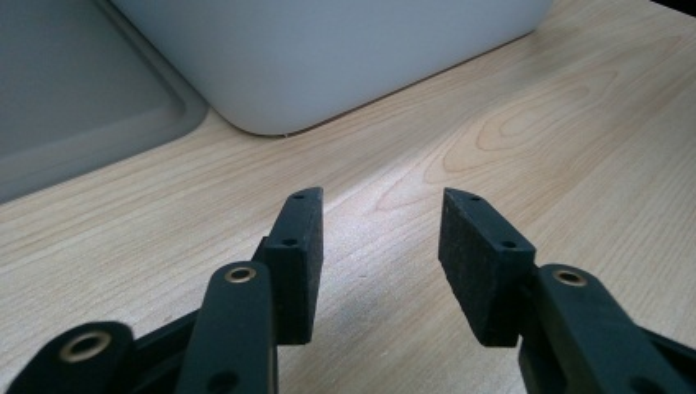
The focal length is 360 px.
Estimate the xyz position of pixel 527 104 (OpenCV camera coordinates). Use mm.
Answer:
(115, -60, 228)

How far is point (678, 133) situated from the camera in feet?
0.742

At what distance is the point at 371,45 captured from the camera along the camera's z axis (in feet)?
0.555

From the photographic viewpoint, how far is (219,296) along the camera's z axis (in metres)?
0.062

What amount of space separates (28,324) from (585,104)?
0.304 metres

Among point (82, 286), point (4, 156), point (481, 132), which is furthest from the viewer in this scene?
point (481, 132)

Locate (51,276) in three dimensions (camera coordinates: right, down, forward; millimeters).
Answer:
(-99, 27, 118)

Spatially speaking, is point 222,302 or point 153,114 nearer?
point 222,302

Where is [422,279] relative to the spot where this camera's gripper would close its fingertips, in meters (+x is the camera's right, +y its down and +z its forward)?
(0.019, 0.024, 0.022)

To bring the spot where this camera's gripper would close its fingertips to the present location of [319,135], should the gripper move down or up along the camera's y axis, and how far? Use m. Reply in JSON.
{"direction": "up", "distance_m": 0.039}

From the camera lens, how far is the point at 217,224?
0.459ft

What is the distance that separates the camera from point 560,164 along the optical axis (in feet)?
0.627

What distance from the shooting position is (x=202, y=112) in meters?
0.181

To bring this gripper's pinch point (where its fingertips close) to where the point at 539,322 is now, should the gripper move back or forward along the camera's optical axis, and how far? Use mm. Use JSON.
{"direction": "back", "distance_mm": 48}

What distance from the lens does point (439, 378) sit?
11.2 cm

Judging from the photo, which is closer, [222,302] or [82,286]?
[222,302]

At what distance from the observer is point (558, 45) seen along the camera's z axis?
0.296m

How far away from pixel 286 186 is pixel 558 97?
0.646ft

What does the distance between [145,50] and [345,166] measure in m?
0.142

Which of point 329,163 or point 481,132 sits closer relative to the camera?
point 329,163

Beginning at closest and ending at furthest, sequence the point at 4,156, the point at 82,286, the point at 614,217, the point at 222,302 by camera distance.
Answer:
the point at 222,302, the point at 82,286, the point at 4,156, the point at 614,217

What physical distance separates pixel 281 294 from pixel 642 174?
215 mm

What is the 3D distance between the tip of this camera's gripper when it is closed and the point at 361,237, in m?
0.032

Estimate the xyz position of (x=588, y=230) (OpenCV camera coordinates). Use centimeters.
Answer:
(11.0, 1.5, 16.2)

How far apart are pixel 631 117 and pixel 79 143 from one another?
31.5 centimetres

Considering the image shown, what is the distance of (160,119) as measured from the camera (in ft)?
0.564

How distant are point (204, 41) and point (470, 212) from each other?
4.99 inches
